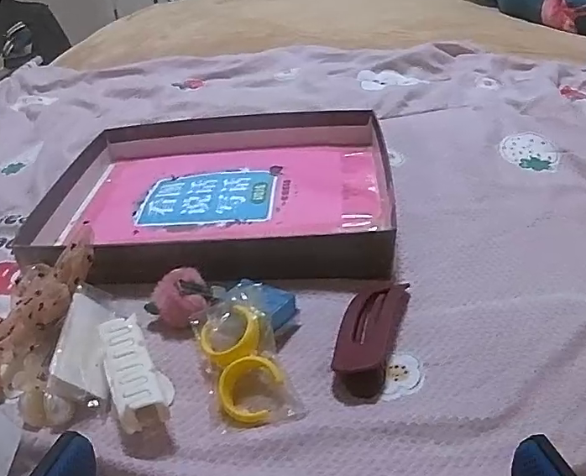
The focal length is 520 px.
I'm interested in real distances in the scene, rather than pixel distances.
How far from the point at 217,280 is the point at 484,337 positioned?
191 mm

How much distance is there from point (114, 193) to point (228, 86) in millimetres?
275

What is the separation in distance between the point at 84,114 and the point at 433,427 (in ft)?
2.113

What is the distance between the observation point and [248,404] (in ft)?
0.904

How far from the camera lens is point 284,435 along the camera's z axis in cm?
25.2

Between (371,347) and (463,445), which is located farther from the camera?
(371,347)

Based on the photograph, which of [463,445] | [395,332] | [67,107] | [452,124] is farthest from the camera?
[67,107]

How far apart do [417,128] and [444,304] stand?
27.4 centimetres

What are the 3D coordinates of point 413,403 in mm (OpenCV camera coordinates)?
(65, 89, 263)

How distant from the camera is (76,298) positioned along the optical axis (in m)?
0.308

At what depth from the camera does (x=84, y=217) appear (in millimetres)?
470

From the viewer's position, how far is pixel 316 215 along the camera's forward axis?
431 millimetres

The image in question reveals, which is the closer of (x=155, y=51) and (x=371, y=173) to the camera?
(x=371, y=173)

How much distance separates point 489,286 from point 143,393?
0.769 ft

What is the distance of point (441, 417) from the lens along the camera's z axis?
249 mm

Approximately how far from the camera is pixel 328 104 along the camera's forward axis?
612mm

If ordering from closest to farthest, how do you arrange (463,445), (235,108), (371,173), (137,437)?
(463,445) → (137,437) → (371,173) → (235,108)

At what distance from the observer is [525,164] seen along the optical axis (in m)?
0.461

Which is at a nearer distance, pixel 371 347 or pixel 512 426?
pixel 512 426

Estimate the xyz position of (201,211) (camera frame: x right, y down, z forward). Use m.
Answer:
(-0.080, -0.024, 0.452)

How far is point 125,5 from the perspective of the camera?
321.4cm

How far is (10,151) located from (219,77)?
0.324m

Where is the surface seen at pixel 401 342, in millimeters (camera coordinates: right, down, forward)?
(66, 63, 305)
